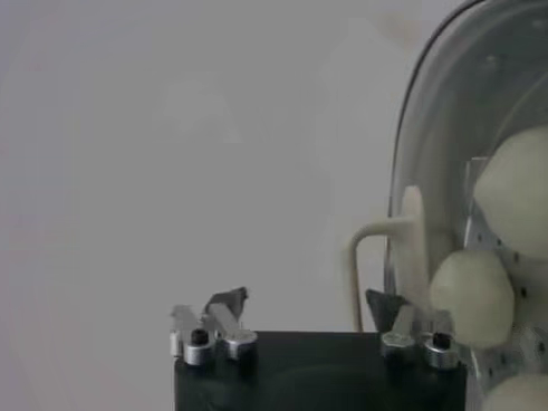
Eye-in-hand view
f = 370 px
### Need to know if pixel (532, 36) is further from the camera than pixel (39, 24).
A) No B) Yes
A

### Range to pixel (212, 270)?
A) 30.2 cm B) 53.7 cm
B

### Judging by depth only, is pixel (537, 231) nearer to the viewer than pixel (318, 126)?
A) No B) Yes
B

